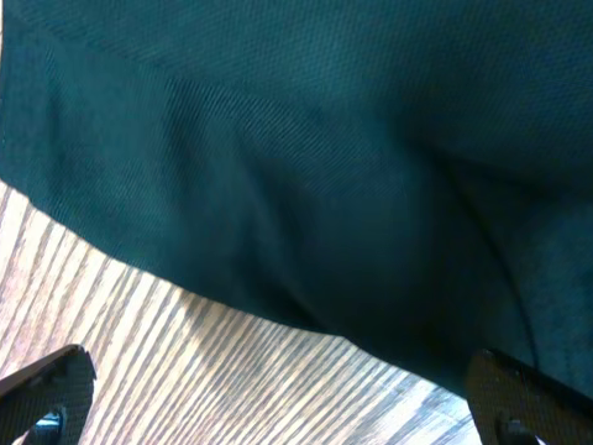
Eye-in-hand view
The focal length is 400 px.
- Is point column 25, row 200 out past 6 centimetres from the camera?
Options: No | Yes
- Yes
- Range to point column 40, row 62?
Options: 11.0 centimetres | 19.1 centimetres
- 11.0 centimetres
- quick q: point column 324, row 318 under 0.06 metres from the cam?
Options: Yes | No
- No
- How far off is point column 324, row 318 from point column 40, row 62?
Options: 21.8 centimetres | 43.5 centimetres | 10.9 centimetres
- 10.9 centimetres
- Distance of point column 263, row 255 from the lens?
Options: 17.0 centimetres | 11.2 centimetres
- 11.2 centimetres
